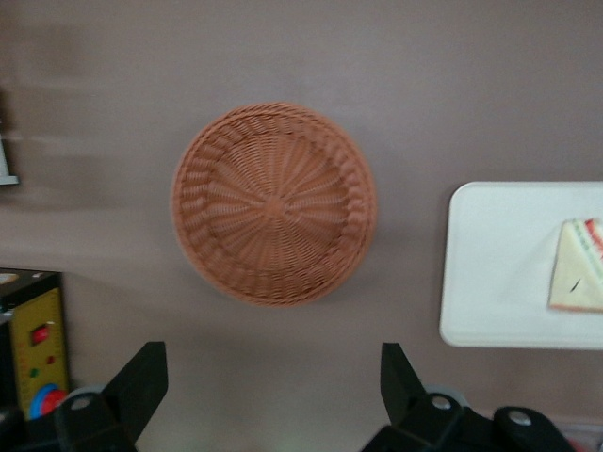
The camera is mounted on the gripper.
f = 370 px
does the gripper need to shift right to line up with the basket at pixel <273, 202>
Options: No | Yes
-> No
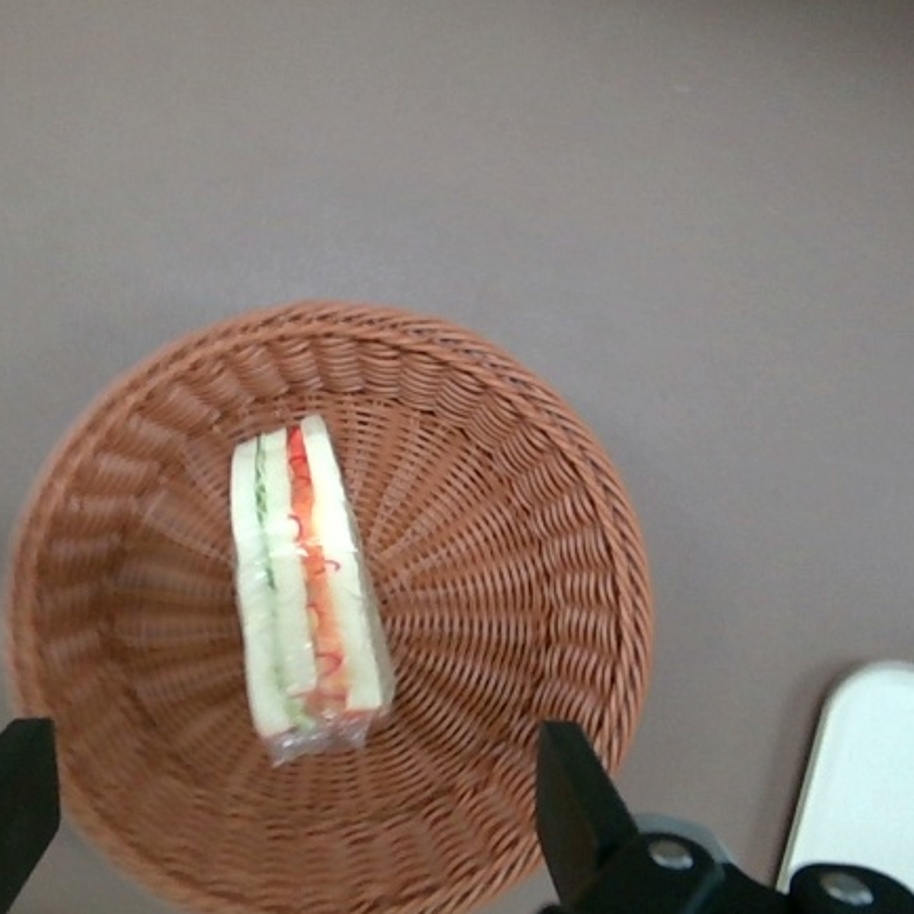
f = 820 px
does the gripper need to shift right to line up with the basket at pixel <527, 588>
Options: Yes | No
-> Yes
